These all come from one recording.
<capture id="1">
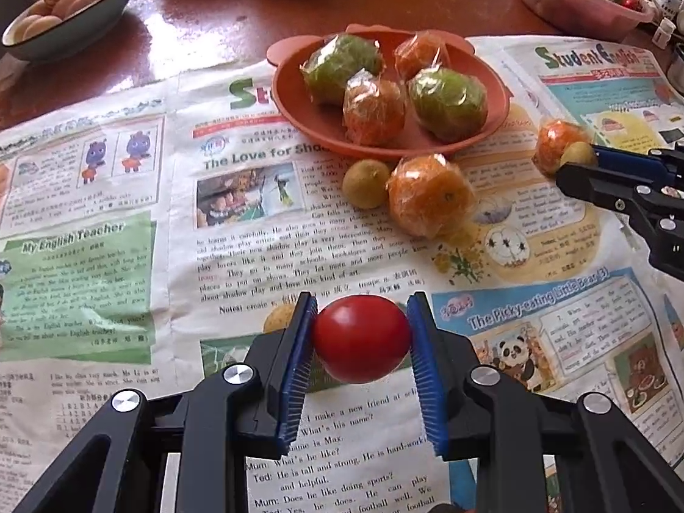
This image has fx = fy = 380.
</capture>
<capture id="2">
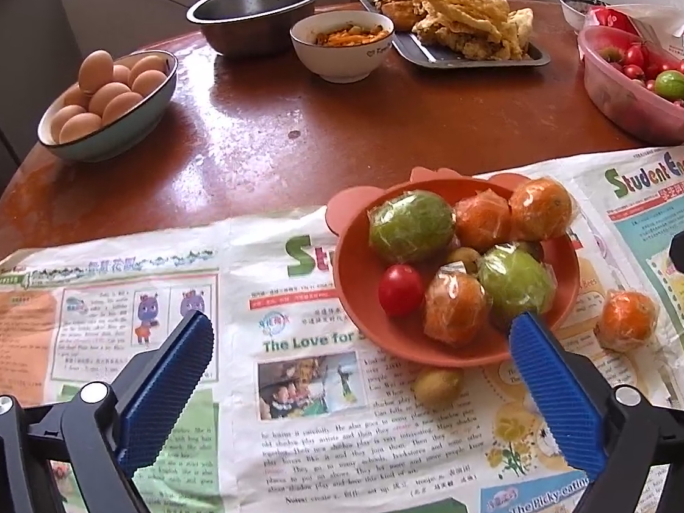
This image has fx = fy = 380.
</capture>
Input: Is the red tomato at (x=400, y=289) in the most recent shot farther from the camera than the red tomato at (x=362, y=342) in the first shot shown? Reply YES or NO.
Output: YES
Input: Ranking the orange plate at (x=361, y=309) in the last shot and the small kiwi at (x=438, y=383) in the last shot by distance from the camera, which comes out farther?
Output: the orange plate
